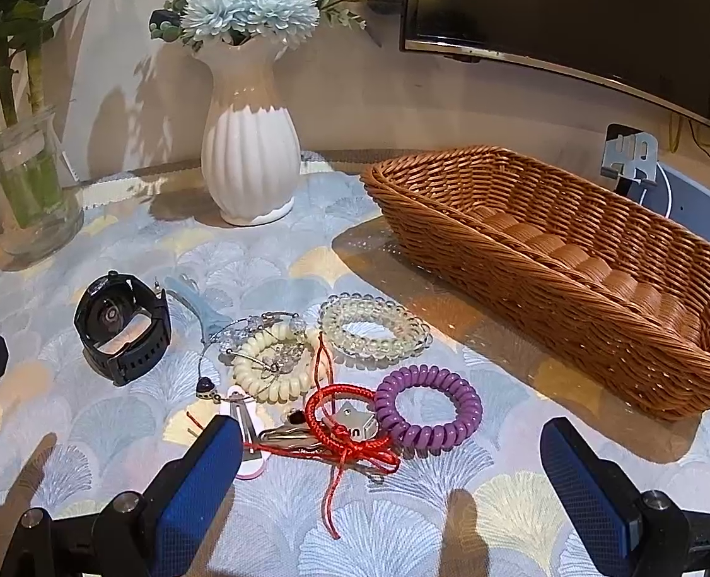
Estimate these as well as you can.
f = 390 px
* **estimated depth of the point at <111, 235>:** 35.7 cm.
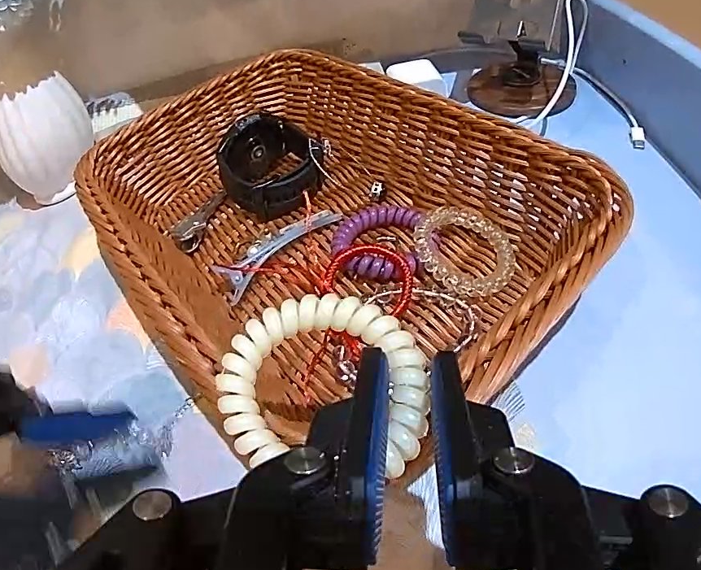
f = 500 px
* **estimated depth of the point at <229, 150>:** 29.1 cm.
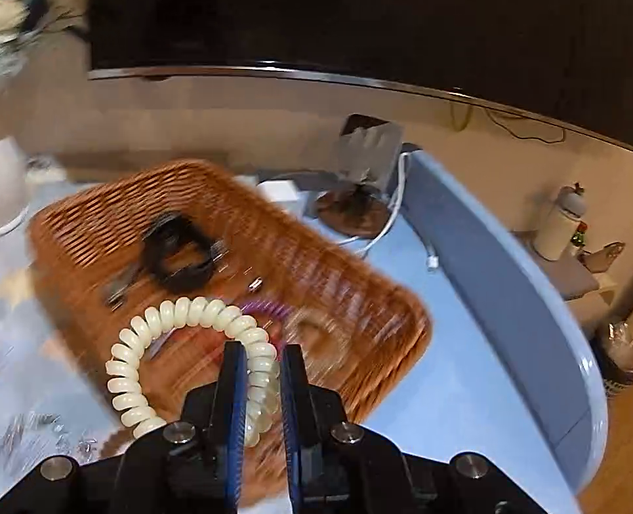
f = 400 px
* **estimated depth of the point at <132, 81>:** 40.7 cm.
